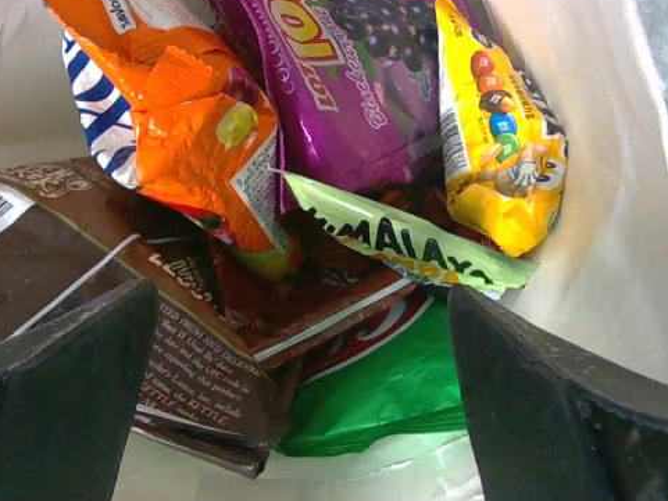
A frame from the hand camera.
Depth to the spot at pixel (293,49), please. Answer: about 201 millimeters
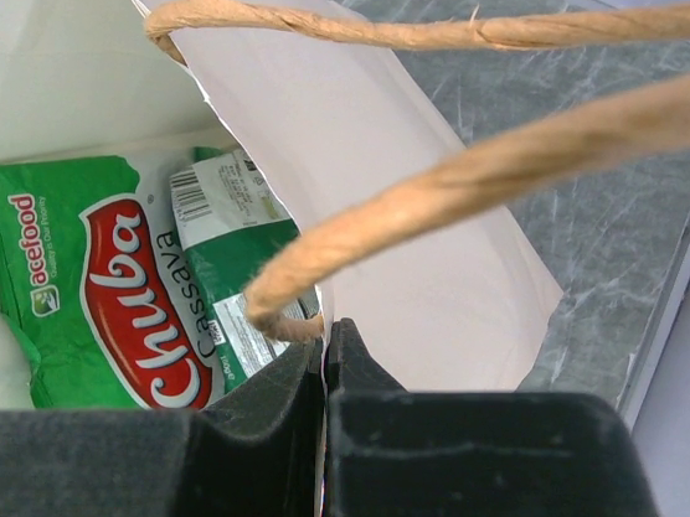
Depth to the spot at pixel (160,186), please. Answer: about 304 millimeters
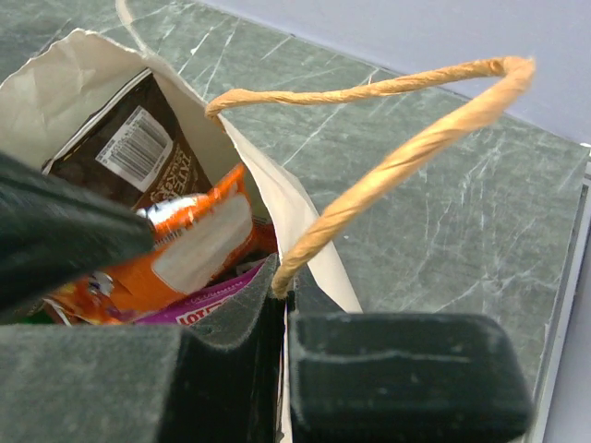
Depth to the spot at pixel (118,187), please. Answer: about 209 millimeters
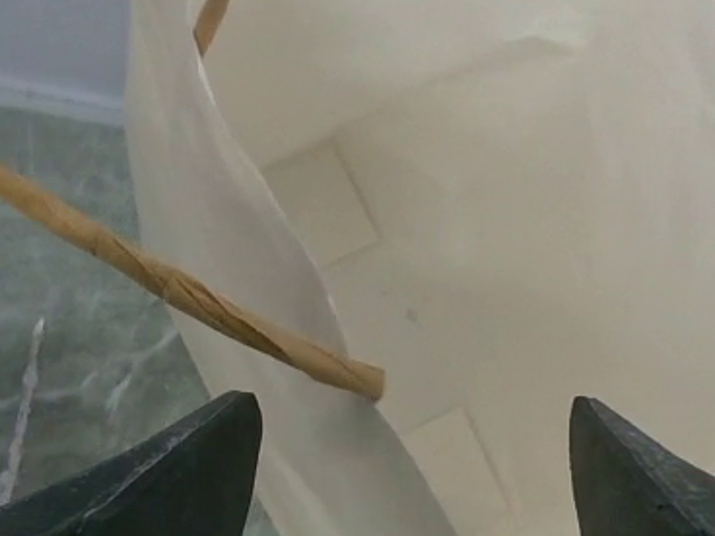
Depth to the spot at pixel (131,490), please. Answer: about 96 millimeters
